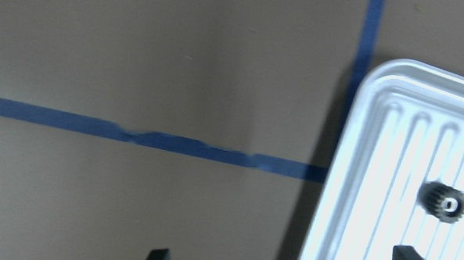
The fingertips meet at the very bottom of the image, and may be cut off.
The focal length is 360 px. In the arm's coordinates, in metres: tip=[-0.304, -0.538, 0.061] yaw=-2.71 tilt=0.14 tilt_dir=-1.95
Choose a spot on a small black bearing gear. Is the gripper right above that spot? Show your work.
Small black bearing gear: at (444, 202)
Going straight down, the gripper lands at: (261, 216)
Gap right in the image ≈ 0.111 m
Gap up in the image ≈ 0.006 m
Image right, in the arm's axes = (cos(yaw), sin(yaw)) = (cos(-2.71), sin(-2.71)) = (-0.908, -0.418)
Image up, in the arm's axes = (-sin(yaw), cos(yaw)) = (0.418, -0.908)
Move = gap right × image right + gap up × image up = 0.111 × (-0.908, -0.418) + 0.006 × (0.418, -0.908) = (-0.098, -0.052) m
Goal = tip + move = (-0.304, -0.538) + (-0.098, -0.052) = (-0.402, -0.590) m
Length of the move = √((-0.098)² + (-0.052)²) = 0.111 m
Lined up (within 0.02 m)? 0.111 ≥ 0.02, so no
